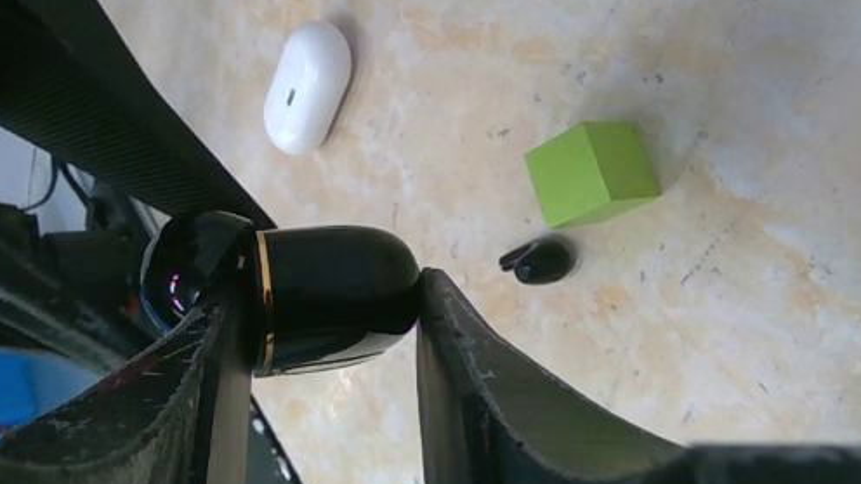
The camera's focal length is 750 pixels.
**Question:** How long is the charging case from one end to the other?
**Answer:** 65 millimetres

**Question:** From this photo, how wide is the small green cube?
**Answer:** 35 millimetres

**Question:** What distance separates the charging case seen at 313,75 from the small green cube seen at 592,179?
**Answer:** 160 millimetres

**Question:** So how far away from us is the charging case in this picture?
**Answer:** 341 millimetres

